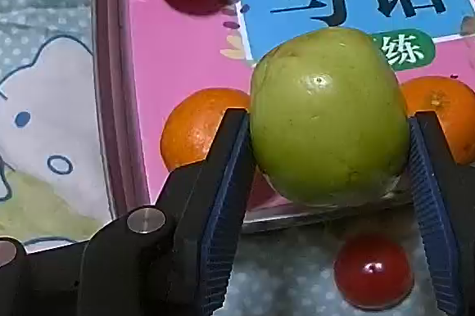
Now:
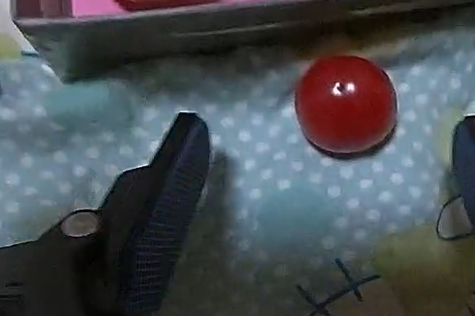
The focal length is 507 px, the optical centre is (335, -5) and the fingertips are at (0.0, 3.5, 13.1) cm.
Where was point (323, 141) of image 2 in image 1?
[355, 300]
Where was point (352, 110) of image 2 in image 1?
[378, 281]
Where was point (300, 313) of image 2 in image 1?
out of view
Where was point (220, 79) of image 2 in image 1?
[272, 252]
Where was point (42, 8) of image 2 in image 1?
[127, 199]
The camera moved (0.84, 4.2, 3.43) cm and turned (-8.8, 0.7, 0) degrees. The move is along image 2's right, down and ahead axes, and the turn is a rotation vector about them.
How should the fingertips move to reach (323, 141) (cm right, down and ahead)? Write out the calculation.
Match in image 1: (355, 300)
Lens distortion: too large to triangulate
Estimated depth ≈ 12.9 cm
Right of the camera = (x − centre x) × depth ÷ focal length = (323 − 335) × 12.9 ÷ 507 = -0.3 cm
Down from the camera = (y − centre y) × depth ÷ focal length = (141 − (-5)) × 12.9 ÷ 507 = 3.7 cm
Offset = (right, down, depth) − fingertips = (-0.3, 3.7, 12.9) − (0.0, 3.5, 13.1) = (-0.3, 0.2, -0.2) cm
Is that point where the fingertips would close? yes
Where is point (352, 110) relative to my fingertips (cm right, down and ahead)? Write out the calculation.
Match in image 1: (378, 281)
Lens distortion: too large to triangulate
Estimated depth ≈ 12.8 cm
Right of the camera = (x − centre x) × depth ÷ focal length = (352 − 335) × 12.8 ÷ 507 = 0.4 cm
Down from the camera = (y − centre y) × depth ÷ focal length = (110 − (-5)) × 12.8 ÷ 507 = 2.9 cm
Offset = (right, down, depth) − fingertips = (0.4, 2.9, 12.8) − (0.0, 3.5, 13.1) = (0.4, -0.6, -0.3) cm
Is that point where the fingertips would close? yes
